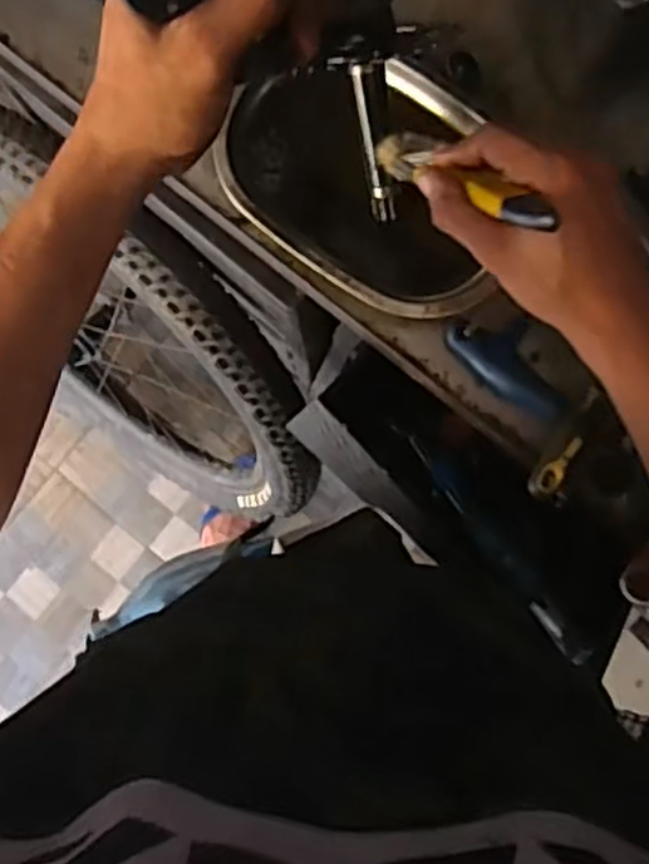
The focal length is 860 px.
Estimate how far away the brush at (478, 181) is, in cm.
48.1
